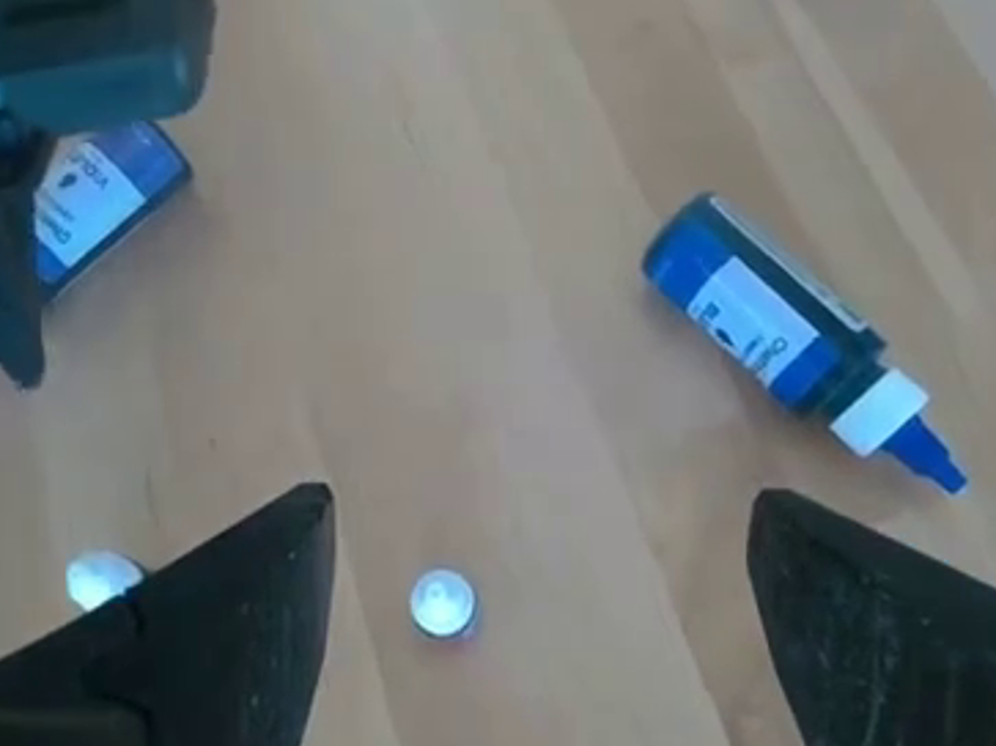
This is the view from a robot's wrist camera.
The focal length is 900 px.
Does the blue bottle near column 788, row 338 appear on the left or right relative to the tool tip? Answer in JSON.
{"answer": "right"}
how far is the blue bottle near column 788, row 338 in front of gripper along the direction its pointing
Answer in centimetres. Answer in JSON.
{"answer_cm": 16.6}
